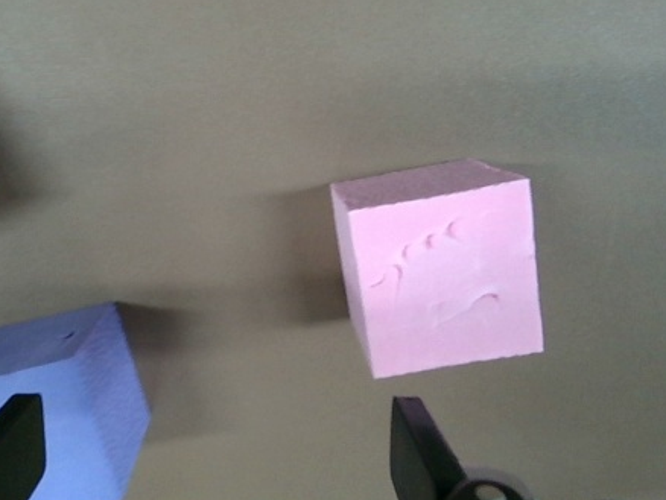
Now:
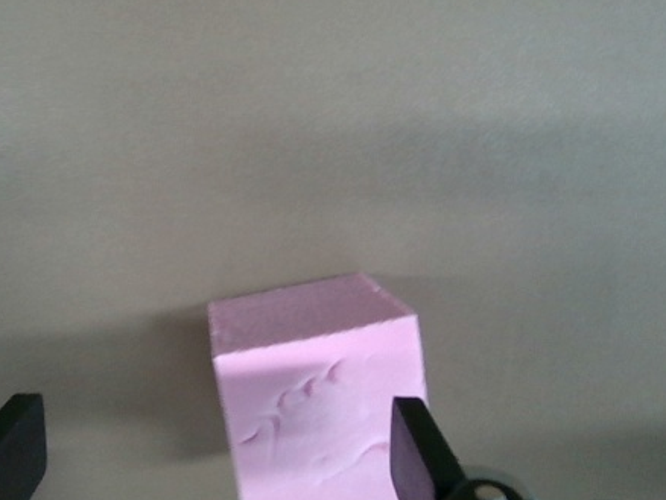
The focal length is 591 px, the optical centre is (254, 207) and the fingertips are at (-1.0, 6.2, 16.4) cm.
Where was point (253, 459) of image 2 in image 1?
[378, 302]
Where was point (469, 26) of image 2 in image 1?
out of view
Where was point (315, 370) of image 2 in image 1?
[436, 225]
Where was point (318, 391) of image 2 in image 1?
[437, 244]
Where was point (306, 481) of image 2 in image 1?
[424, 323]
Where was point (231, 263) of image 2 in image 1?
[350, 149]
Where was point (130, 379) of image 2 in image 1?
[259, 249]
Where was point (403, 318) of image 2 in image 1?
[517, 181]
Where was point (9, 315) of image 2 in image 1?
[158, 192]
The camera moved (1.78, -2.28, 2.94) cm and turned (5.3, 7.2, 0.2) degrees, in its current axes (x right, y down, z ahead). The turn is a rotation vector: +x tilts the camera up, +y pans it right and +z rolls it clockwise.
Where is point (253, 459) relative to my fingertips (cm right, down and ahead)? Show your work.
Same point in image 1: (378, 302)
Lens distortion: small
Without the rotation = (378, 302) rotated by (-5.3, -7.2, -0.2) degrees = (304, 357)
Parallax in y = 357 - 459 = -102 px
Pixels from centre = 357 - 207 = 150 px
Depth = (focal length * move down - pixels from centre * move ahead) / parallax = (591 * (-2.28) - 150 * 2.94) / (-102) = (-1347.48 - 441) / (-102) = -1788.48 / (-102) = 17.5 cm
Right of the camera = (x - centre x) * depth / focal length = (253 - 254) * 17.5 / 591 = 0.0 cm
Down from the camera = (y - centre y) * depth / focal length = (459 - 207) * 17.5 / 591 = 7.5 cm
From the fingertips = (right, down, depth) - fingertips = (0.0, 7.5, 17.5) - (-1.0, 6.2, 16.4) = (1.0, 1.3, 1.1) cm
If I closed now, would that point be between the fingertips? maybe
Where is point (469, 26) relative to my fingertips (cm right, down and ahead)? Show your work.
Same point in image 1: out of view, so can't triangulate
Depth ≈ 22.3 cm
Right of the camera = (x - centre x) * depth / focal length = (469 - 254) * 22.3 / 591 = 8.1 cm
Down from the camera = (y - centre y) * depth / focal length = (26 - 207) * 22.3 / 591 = -6.8 cm
From the fingertips = (right, down, depth) - fingertips = (8.1, -6.8, 22.3) - (-1.0, 6.2, 16.4) = (9.1, -13.0, 5.9) cm
If I closed now, would that point be between the fingertips? no
